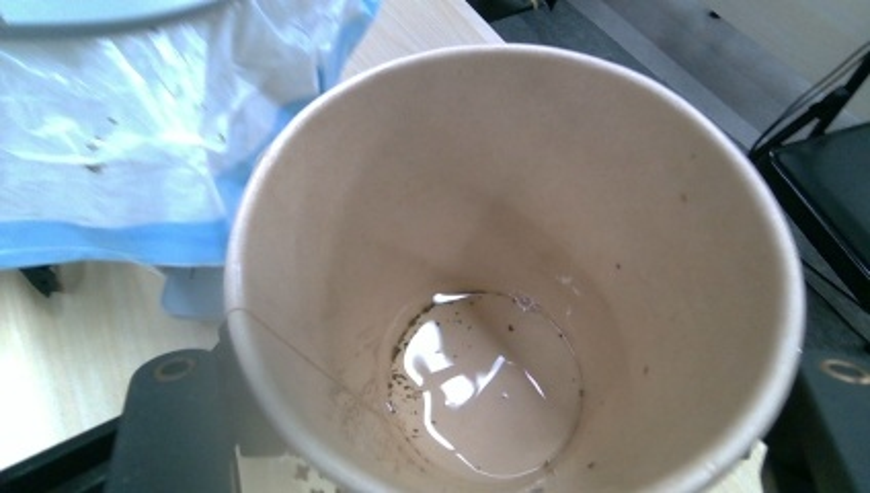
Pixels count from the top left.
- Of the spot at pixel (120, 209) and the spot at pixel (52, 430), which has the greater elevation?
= spot at pixel (120, 209)
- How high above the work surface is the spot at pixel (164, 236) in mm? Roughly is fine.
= 180
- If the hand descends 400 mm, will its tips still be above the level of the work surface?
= nope
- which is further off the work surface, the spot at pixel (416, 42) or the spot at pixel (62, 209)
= spot at pixel (62, 209)
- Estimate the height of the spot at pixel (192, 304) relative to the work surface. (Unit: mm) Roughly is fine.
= 28
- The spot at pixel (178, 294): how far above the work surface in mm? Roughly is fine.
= 28
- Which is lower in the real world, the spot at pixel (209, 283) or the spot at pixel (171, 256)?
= spot at pixel (209, 283)
